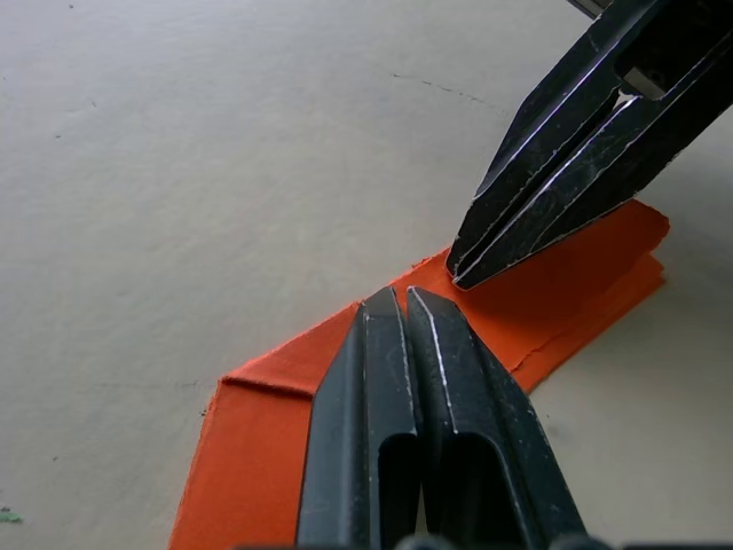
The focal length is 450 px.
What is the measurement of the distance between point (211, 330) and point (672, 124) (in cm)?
10.7

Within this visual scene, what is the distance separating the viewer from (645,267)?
0.13 m

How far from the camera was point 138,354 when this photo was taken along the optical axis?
0.10 metres

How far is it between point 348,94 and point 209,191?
0.06m

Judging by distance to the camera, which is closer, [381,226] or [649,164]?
[649,164]

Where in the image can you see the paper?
(550, 287)

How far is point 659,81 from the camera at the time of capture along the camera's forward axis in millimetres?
94

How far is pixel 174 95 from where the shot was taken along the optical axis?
0.15m

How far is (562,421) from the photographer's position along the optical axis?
10.2 cm

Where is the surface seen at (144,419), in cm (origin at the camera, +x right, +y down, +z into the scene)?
(-4.5, 3.0, 9.2)

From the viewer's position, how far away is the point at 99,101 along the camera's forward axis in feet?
0.46

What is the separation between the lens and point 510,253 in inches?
4.02

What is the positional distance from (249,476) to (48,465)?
4.0cm

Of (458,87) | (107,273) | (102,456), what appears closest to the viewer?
(102,456)

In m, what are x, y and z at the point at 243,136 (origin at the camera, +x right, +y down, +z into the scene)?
(-0.038, -0.041, 0.138)

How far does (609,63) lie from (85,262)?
12.7cm

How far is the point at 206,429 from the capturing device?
0.297 feet
